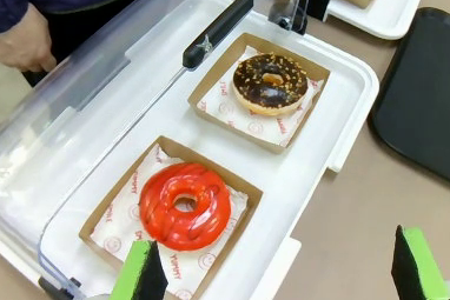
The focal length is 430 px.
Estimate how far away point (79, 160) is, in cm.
46.4
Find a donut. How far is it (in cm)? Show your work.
Position in the image: (180, 230)
Edge pixels: (139, 207), (230, 207)
Span in pixels = 230 - 139 = 91 px
Real span: about 8.9 cm
Distance from the camera = focal length * real span / span in pixels = 430 * 8.9 / 91 = 42.1 cm
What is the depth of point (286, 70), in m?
0.53
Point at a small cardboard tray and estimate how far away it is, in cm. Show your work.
Position in the image: (317, 73)
Edge pixels: (211, 68), (310, 115)
Span in pixels = sqrt((310 - 211)^2 + (115 - 68)^2) = 110 px
Real span: about 13.5 cm
Distance from the camera = focal length * real span / span in pixels = 430 * 13.5 / 110 = 52.8 cm
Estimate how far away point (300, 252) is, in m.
0.43
